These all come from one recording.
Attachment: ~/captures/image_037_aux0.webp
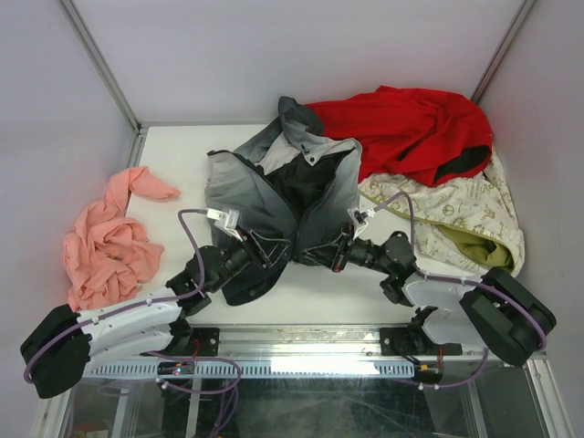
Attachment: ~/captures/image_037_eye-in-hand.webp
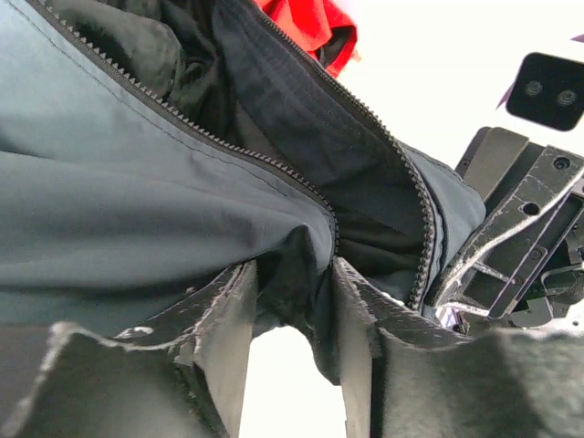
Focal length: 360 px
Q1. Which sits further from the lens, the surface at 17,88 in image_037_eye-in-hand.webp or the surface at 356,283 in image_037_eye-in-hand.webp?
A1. surface at 17,88 in image_037_eye-in-hand.webp

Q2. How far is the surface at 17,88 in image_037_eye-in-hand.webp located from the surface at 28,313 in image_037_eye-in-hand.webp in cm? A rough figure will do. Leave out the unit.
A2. 10

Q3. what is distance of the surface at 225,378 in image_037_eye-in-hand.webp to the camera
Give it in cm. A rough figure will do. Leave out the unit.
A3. 9

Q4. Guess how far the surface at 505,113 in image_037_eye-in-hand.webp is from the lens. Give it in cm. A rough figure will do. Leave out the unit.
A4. 23

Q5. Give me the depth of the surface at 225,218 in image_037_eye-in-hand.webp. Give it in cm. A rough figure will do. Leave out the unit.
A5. 15

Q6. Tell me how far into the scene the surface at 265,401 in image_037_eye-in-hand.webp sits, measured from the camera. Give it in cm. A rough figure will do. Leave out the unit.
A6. 29

